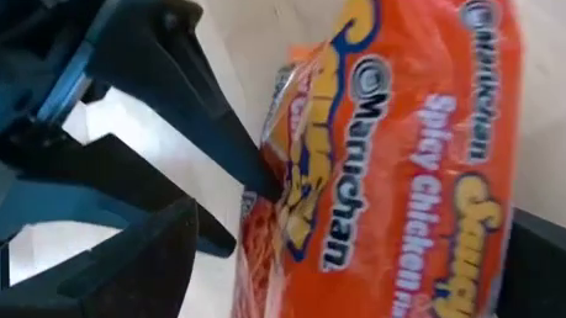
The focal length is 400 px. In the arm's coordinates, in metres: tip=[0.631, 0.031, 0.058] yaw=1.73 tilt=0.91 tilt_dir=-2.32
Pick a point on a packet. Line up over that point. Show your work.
Packet: pixel (393, 170)
Spot straight below the gripper: (403, 229)
Offset right in the image ≈ 0.025 m, ignoring height (the point only appears left of the landing spot because of the viewpoint)
Offset up in the image ≈ 0.005 m
Image right, in the arm's axes = (cos(yaw), sin(yaw)) = (cos(1.73), sin(1.73)) = (-0.159, 0.987)
Image up, in the arm's axes = (-sin(yaw), cos(yaw)) = (-0.987, -0.159)
Move = offset right × image right + offset up × image up = 0.025 × (-0.159, 0.987) + 0.005 × (-0.987, -0.159) = (-0.009, 0.024) m
Goal = tip + move = (0.631, 0.031) + (-0.009, 0.024) = (0.622, 0.055) m
Length of the move = √((-0.009)² + 0.024²) = 0.026 m
Already lined up (within 0.02 m)? 0.026 ≥ 0.02, so no
